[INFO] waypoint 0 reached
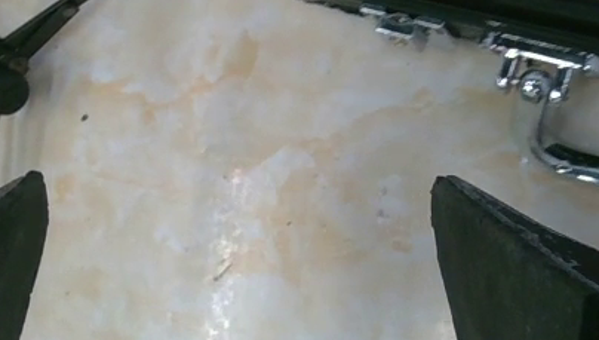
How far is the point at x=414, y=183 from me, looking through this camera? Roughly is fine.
about 0.23m
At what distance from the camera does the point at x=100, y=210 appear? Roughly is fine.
about 0.29m
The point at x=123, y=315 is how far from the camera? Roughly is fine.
about 0.28m
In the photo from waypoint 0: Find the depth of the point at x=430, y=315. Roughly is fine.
about 0.23m
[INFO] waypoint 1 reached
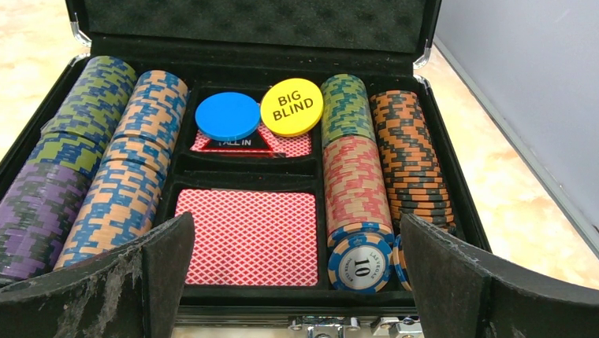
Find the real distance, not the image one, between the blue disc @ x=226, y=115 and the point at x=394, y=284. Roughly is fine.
about 0.17m
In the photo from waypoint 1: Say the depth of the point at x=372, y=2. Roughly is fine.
about 0.29m
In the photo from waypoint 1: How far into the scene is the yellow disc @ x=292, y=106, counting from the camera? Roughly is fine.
about 0.27m
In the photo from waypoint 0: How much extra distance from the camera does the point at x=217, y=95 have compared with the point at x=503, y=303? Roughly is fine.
about 0.16m
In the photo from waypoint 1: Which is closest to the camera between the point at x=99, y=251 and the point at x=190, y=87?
the point at x=99, y=251
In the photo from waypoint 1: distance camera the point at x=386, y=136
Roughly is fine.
about 0.25m
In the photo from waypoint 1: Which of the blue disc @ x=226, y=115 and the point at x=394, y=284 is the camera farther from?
the blue disc @ x=226, y=115
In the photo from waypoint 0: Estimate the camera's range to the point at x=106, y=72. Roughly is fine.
about 0.30m
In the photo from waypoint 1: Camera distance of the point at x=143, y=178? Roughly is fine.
about 0.20m
